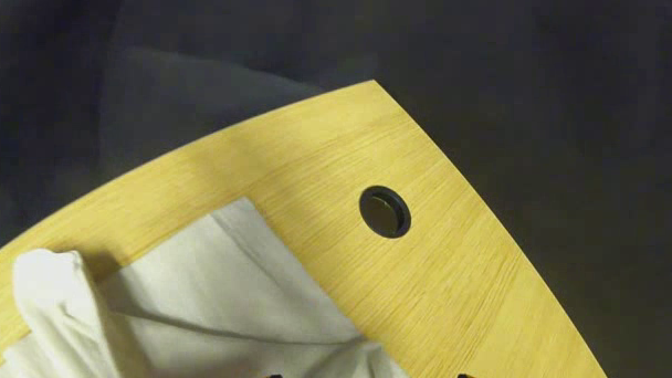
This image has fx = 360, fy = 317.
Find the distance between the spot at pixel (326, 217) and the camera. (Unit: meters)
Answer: 0.304 m.
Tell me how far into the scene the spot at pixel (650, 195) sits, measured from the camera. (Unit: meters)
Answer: Somewhere near 0.234 m.
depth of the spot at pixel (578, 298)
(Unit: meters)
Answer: I'd estimate 0.358 m.
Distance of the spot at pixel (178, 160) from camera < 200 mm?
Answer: no
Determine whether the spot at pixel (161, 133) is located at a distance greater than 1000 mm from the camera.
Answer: no
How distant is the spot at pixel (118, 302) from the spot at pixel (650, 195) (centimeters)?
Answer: They're about 44.0 cm apart.
